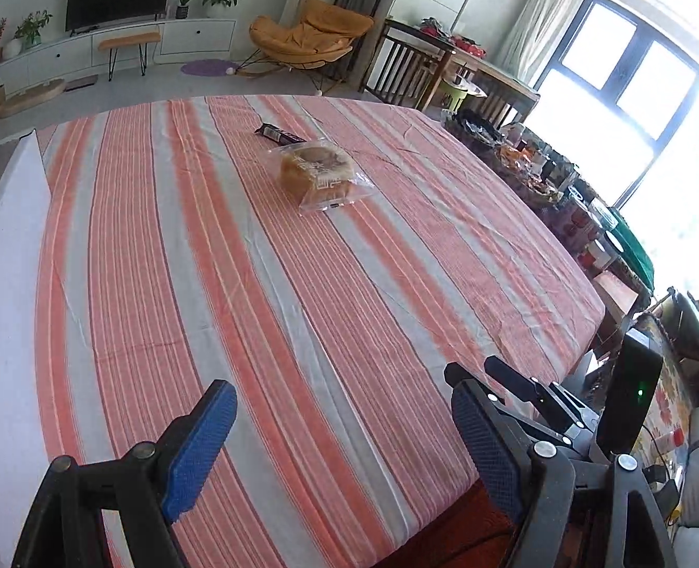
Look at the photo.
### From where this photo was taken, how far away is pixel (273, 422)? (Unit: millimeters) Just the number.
218

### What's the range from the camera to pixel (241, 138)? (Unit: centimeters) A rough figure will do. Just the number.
44

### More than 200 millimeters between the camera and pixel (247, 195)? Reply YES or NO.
YES.

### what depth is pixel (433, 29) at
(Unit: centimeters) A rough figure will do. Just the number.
184

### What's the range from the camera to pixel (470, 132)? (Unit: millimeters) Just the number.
916

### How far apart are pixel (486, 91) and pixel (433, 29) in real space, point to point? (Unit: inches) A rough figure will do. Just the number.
44

